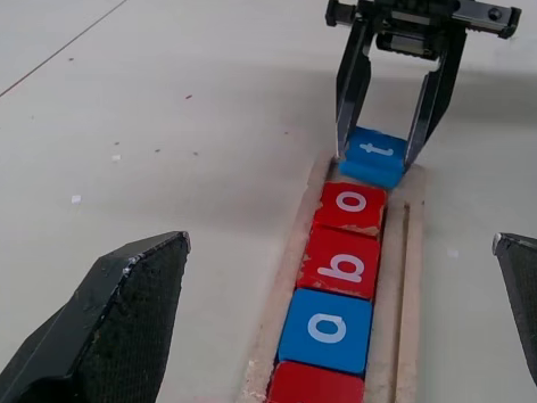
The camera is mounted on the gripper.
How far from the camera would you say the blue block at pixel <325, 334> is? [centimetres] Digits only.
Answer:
16.6
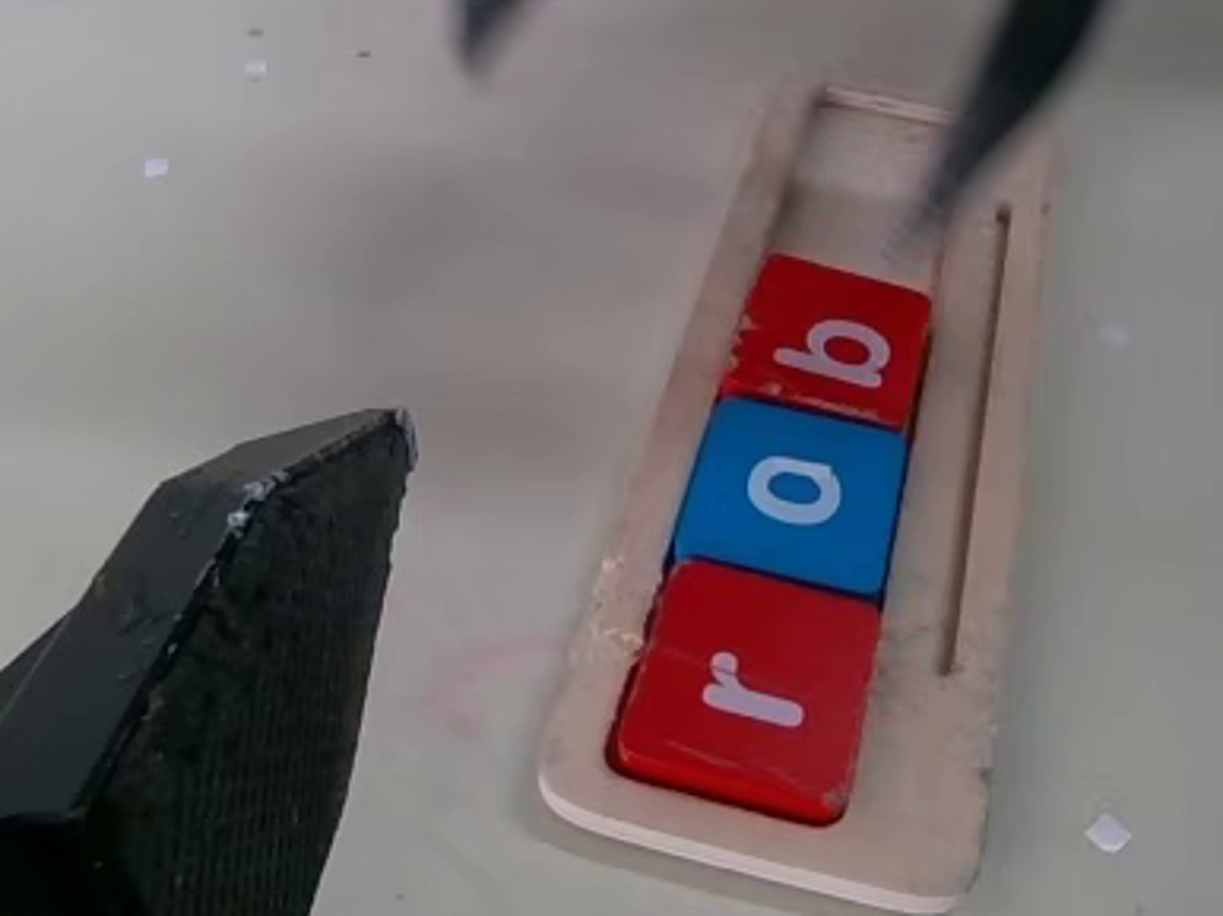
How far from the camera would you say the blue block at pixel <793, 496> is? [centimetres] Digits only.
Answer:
19.1
